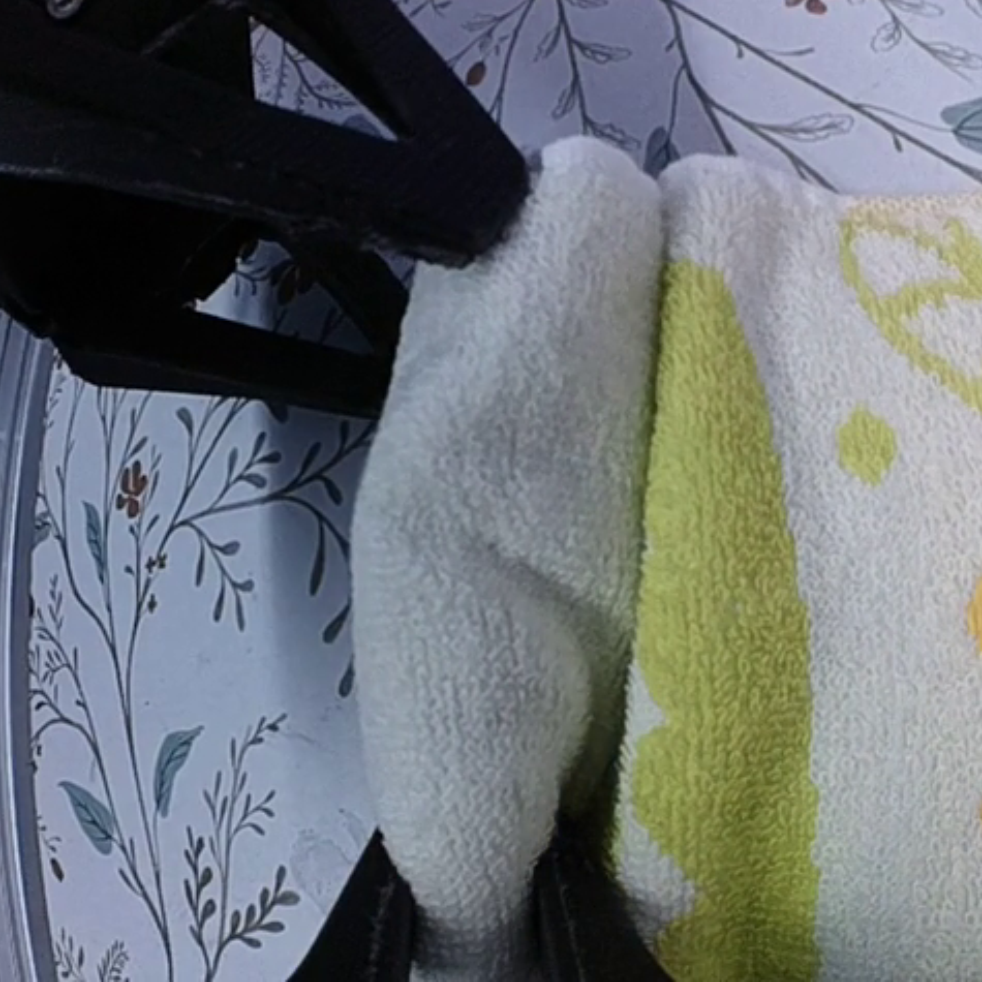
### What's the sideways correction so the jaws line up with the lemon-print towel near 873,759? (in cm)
For the lemon-print towel near 873,759: 4.4 cm to the right.

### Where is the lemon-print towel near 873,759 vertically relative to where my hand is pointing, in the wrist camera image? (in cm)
Moving 3.1 cm up aligns it.

